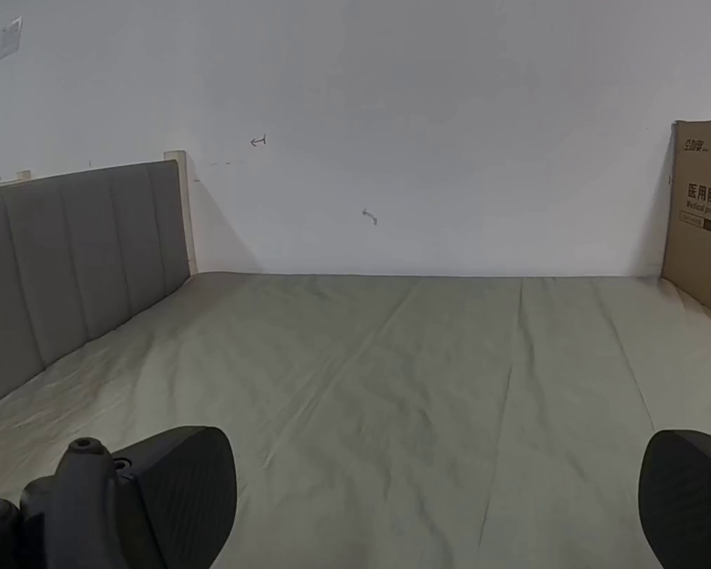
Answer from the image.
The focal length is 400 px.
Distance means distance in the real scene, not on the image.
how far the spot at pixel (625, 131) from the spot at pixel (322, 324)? about 970mm
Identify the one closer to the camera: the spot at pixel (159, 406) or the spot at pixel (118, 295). the spot at pixel (159, 406)
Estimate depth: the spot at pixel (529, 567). about 286mm
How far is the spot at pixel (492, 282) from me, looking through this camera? about 1026mm
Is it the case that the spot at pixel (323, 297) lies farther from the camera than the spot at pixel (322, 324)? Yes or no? yes
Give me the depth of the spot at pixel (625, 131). about 890mm
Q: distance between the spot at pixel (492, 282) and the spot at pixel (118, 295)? about 959mm
